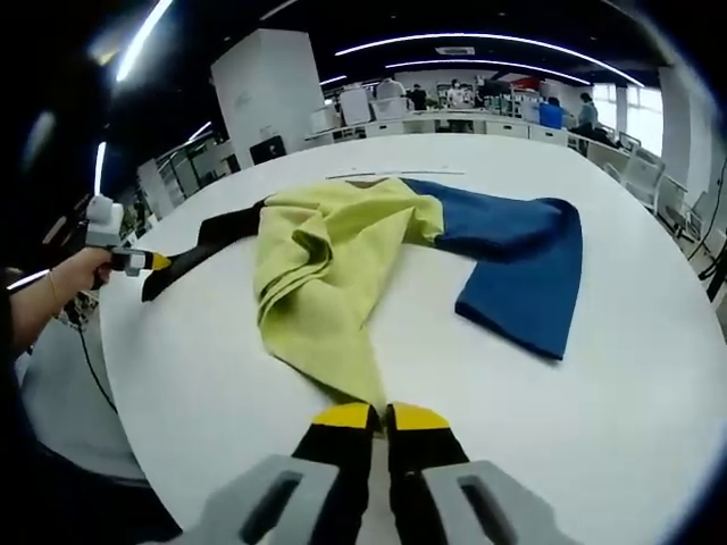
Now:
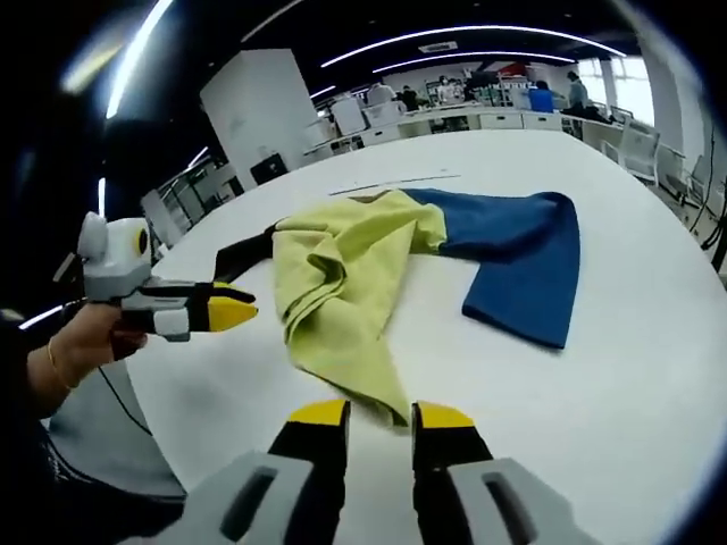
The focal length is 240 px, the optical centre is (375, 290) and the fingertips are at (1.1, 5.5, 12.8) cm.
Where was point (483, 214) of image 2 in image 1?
[484, 211]
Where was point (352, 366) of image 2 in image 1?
[328, 356]
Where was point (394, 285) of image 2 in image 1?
[383, 273]
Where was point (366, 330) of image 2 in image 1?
[348, 318]
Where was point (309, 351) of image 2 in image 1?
[283, 336]
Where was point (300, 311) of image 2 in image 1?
[278, 291]
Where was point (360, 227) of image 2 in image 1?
[353, 210]
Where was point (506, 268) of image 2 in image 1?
[504, 268]
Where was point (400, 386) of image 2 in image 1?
[379, 382]
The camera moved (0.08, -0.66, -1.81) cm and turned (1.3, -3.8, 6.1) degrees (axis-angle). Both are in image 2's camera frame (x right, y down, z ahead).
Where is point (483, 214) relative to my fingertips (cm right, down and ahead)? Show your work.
Match in image 1: (484, 211)
Lens distortion: large, but it mostly cancels out here
Without the rotation = (484, 211) rotated by (-1.3, 3.8, -6.1) degrees = (494, 202)
Parallax in y = 202 - 214 = -12 px
Pixels from centre = 202 - 290 = -88 px
Depth = (focal length * move down - pixels from centre * move ahead) / parallax = (240 * (-0.66) - (-88) * (-1.81)) / (-12) = (-158.4 - 159.28) / (-12) = -317.68 / (-12) = 26.5 cm
Right of the camera: about 13.4 cm
Down from the camera: about -9.4 cm
Offset = (right, down, depth) - fingertips = (13.4, -9.4, 26.5) - (1.1, 5.5, 12.8) = (12.3, -14.9, 13.7) cm
Between the fingers? no
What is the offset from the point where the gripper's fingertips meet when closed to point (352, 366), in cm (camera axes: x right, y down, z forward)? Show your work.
Match in image 1: (328, 356)
Lens distortion: small
Without the rotation = (328, 356) rotated by (-1.3, 3.8, -6.1) degrees = (352, 365)
Parallax in y = 365 - 366 = -1 px, too small to triangulate
Depth by eye: about 16.3 cm
Right of the camera: about -1.6 cm
Down from the camera: about 5.4 cm
Offset = (right, down, depth) - fingertips = (-1.6, 5.4, 16.3) - (1.1, 5.5, 12.8) = (-2.7, -0.1, 3.5) cm
Between the fingers? no
